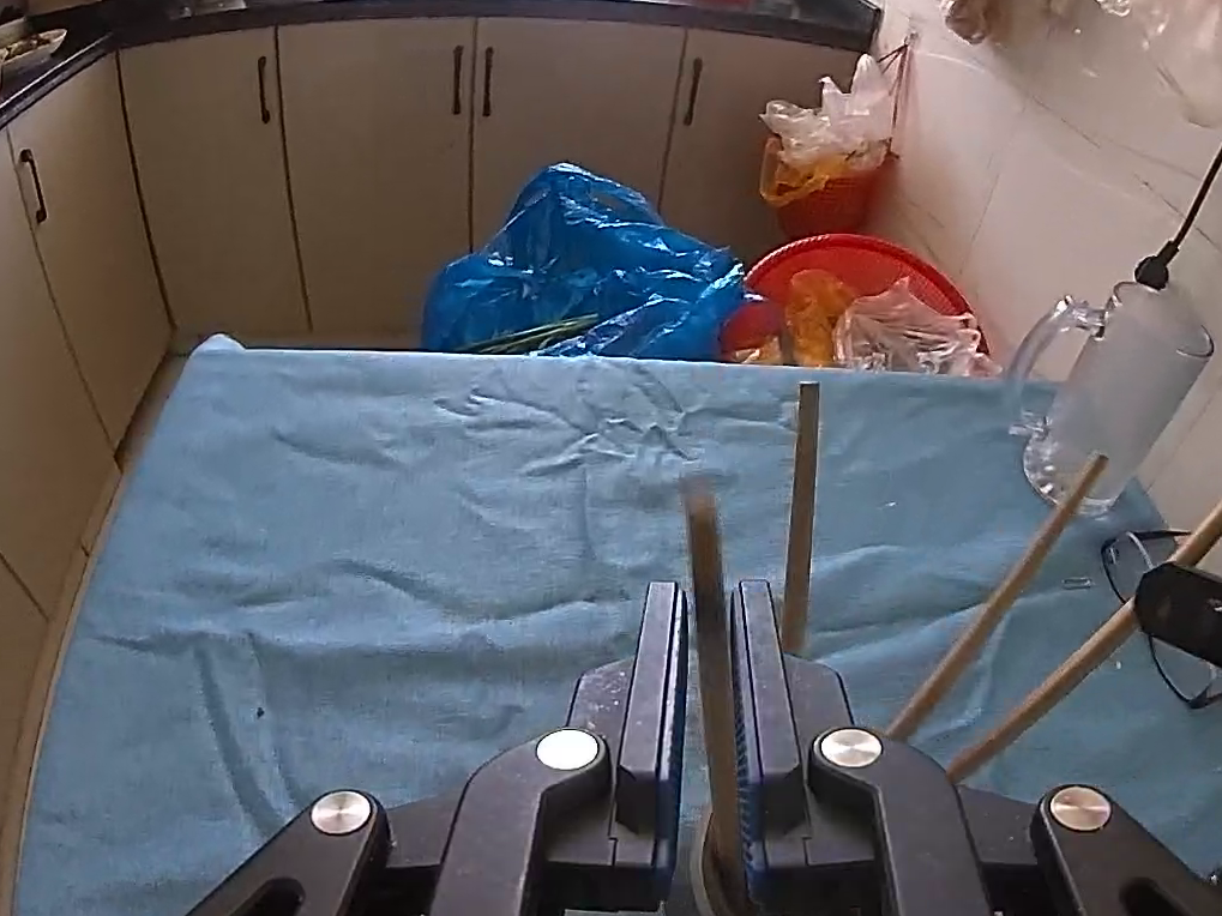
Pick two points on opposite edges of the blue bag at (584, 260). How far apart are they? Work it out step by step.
Actual size ≈ 28.0 cm
Endpoints: (468, 256), (740, 266)
Size in pixels = √((740 - 468)² + (266 - 256)²) = 272 px
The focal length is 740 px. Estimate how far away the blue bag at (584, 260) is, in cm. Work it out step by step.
Depth = focal length × actual size / size in pixels = 740 × 28.0 / 272 = 76.2 cm
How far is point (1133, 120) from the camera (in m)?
0.63
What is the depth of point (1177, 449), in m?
0.60
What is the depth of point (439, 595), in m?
0.34
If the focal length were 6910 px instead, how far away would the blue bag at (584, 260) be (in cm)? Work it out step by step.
Depth = focal length × actual size / size in pixels = 6910 × 28.0 / 272 = 711.3 cm
